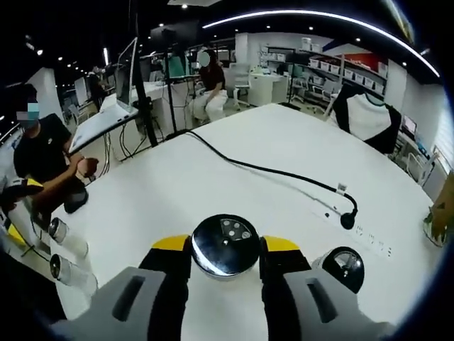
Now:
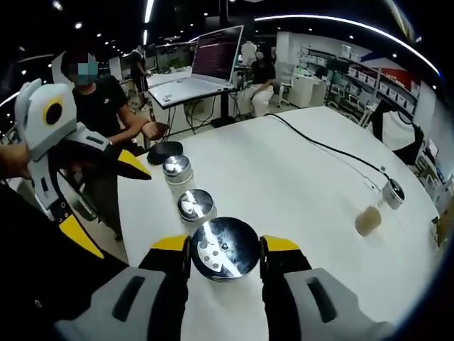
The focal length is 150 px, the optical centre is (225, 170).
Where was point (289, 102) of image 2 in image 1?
[249, 104]
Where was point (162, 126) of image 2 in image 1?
[93, 162]
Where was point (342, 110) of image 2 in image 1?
[308, 103]
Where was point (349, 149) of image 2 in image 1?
[293, 157]
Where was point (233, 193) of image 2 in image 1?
[111, 247]
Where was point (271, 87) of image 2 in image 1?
[224, 92]
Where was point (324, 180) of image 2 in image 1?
hidden
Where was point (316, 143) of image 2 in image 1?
[234, 161]
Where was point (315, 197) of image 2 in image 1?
hidden
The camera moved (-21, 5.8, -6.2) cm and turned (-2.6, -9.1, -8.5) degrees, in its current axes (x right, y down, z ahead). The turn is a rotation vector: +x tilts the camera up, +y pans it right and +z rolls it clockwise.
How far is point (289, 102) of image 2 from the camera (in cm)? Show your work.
In image 1: (249, 104)
Lens distortion: too large to triangulate
Estimated depth ≈ 286.1 cm
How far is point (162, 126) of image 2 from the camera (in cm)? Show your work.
In image 1: (93, 162)
Lens distortion: too large to triangulate
Estimated depth ≈ 60.9 cm
